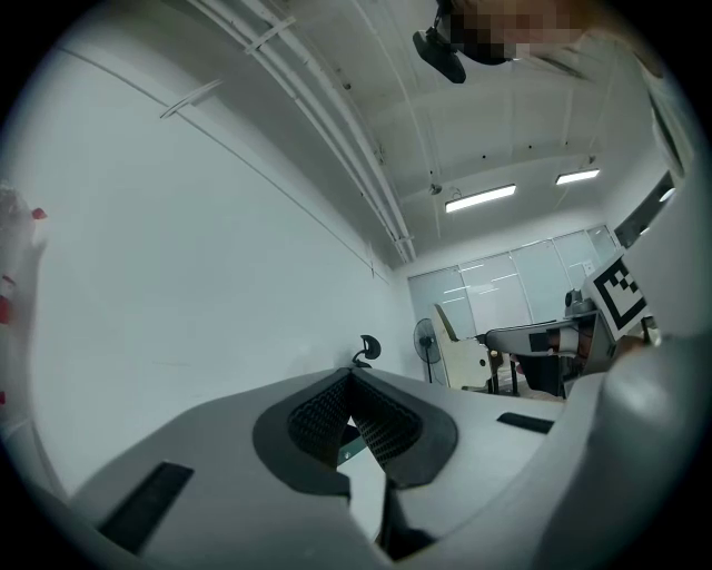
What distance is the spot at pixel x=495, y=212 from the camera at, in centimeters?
It's about 302.4 cm away.

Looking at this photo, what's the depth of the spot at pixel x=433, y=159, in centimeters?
239.2 cm or so.

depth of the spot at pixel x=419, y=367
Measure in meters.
The spot at pixel x=419, y=367 sits about 2.952 m away.

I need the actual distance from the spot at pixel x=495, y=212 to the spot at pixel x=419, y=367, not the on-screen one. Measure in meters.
approx 3.842 m

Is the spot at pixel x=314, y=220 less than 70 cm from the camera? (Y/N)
N

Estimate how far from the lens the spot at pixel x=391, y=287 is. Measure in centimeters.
324.9 cm, roughly.

